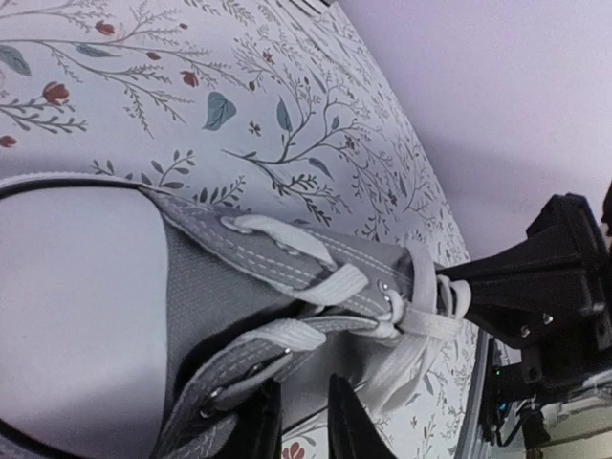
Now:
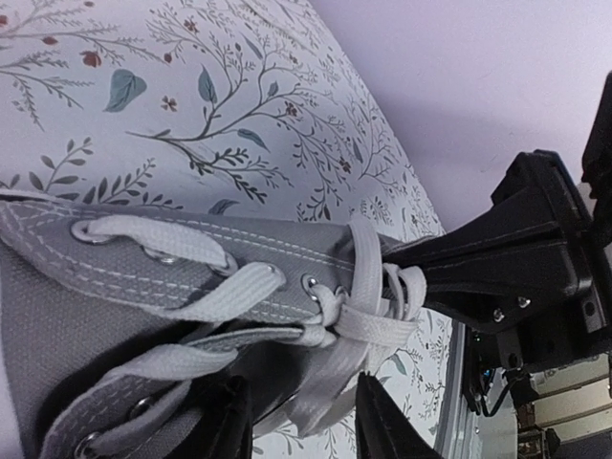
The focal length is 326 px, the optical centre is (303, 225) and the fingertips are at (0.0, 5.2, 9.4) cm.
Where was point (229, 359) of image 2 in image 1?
[322, 340]
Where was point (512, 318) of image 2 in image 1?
[536, 334]
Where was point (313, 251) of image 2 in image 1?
[383, 264]
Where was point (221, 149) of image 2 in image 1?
[296, 174]
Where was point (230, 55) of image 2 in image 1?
[301, 88]
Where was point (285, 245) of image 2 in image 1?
[364, 256]
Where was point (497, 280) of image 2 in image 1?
[527, 297]
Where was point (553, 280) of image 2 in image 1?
[572, 301]
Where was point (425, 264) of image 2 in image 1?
[471, 279]
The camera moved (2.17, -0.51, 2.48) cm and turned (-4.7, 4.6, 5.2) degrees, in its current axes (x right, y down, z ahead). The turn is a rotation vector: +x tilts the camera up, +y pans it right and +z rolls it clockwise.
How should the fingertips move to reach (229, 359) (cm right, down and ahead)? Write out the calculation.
Same point in image 1: (322, 340)
Lens distortion: too large to triangulate
Estimated depth ~ 7.4 cm
Right of the camera ~ -1.8 cm
Down from the camera ~ 3.3 cm
From the fingertips = (right, down, depth) - fingertips = (-1.8, 3.3, 7.4) - (0.0, 5.2, 9.4) = (-1.8, -1.9, -2.0) cm
Between the fingers? no
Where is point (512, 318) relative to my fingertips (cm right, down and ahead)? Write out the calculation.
Same point in image 1: (536, 334)
Lens distortion: too large to triangulate
Estimated depth ~ 12.2 cm
Right of the camera ~ 9.4 cm
Down from the camera ~ 4.2 cm
From the fingertips = (right, down, depth) - fingertips = (9.4, 4.2, 12.2) - (0.0, 5.2, 9.4) = (9.4, -1.0, 2.8) cm
Between the fingers? no
